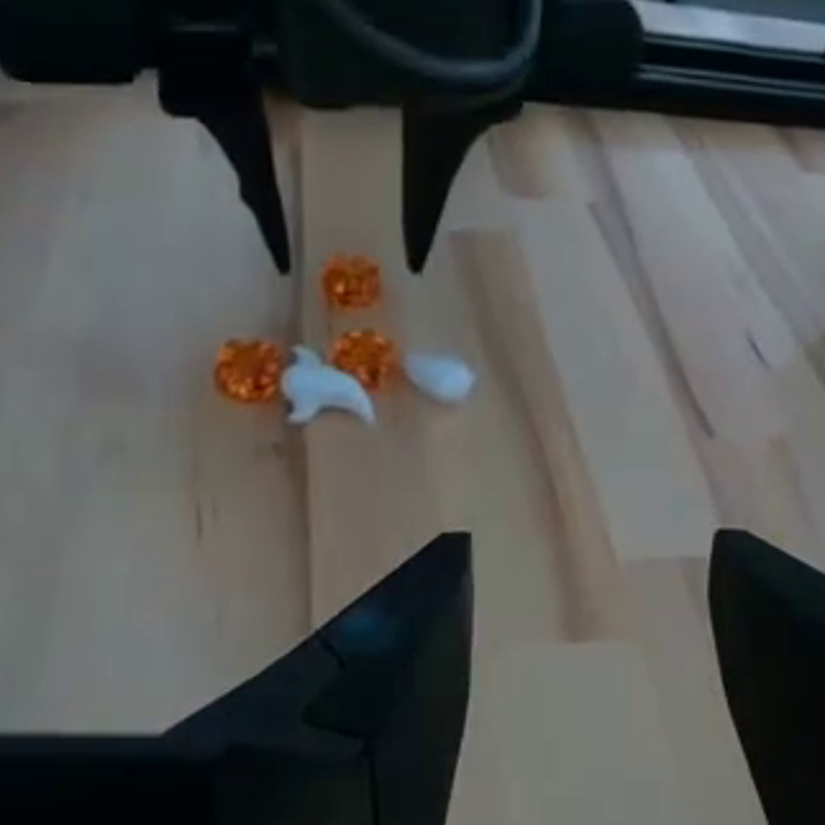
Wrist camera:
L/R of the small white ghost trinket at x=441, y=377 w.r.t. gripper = left
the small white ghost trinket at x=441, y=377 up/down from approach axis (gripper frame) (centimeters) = down by 3.4
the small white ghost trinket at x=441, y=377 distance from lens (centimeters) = 29.9
